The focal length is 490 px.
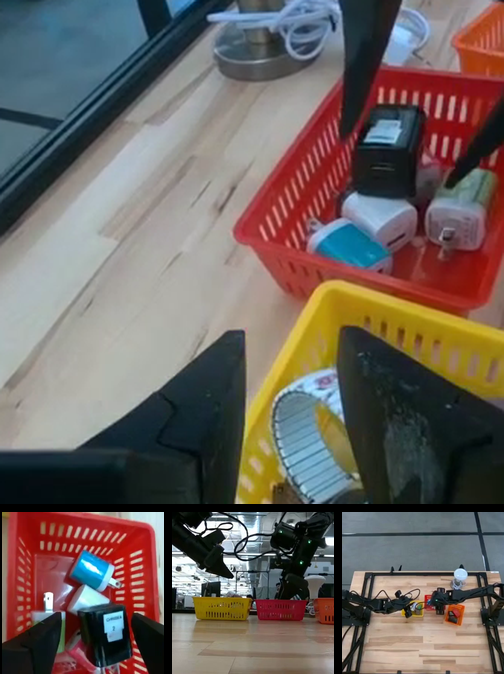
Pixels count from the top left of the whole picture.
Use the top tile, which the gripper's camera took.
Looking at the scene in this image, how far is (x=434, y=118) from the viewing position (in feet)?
0.96

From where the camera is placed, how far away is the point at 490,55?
28.4 cm

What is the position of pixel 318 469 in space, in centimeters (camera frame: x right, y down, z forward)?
(2.4, 7.8, 17.5)

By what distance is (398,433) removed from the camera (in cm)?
7.4

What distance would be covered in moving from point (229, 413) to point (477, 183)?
221mm

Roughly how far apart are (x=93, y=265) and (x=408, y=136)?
0.20m

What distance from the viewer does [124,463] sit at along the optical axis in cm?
3.4

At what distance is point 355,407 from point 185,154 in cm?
30.7

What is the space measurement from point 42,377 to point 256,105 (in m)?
0.26

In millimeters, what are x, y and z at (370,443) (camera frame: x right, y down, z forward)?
(21, 33, 85)

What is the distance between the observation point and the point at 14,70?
8.136 feet

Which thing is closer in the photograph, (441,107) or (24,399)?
(24,399)

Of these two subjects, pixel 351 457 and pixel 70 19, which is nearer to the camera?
pixel 351 457

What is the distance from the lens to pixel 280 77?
415 millimetres

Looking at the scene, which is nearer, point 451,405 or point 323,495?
point 451,405

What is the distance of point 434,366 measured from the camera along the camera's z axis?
0.20 metres

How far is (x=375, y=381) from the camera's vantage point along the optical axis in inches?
3.26

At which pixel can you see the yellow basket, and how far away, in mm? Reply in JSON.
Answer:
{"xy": [492, 359], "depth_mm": 178}
